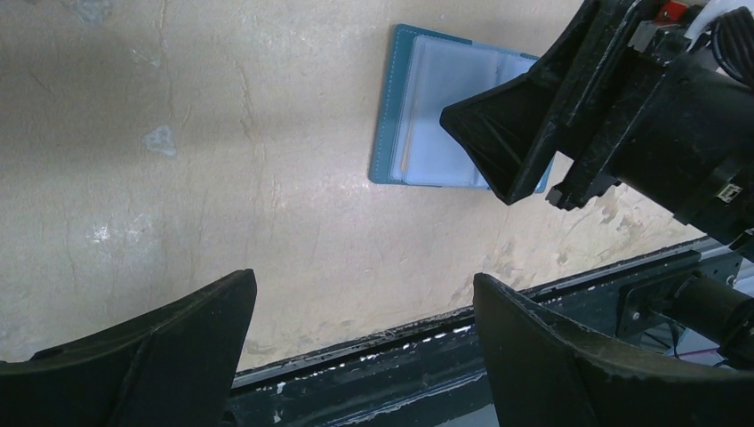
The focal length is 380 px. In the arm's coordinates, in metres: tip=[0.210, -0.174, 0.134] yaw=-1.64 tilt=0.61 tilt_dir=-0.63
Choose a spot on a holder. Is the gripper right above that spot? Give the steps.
Holder: pixel (445, 116)
Where the gripper would land: (304, 194)
Offset right in the picture: about 0.085 m
Offset up in the picture: about 0.053 m
Picture right, in the arm's axes = (cos(yaw), sin(yaw)) = (cos(-1.64), sin(-1.64)) = (-0.069, -0.998)
Picture up, in the arm's axes = (-sin(yaw), cos(yaw)) = (0.998, -0.069)
Move = offset right * picture right + offset up * picture up = 0.085 * (-0.069, -0.998) + 0.053 * (0.998, -0.069) = (0.047, -0.088) m
Target = tip + move = (0.210, -0.174) + (0.047, -0.088) = (0.257, -0.262) m
Distance to move = sqrt(0.047^2 + (-0.088)^2) = 0.100 m
Lined up (within 0.02 m)? 0.100 >= 0.02, so no
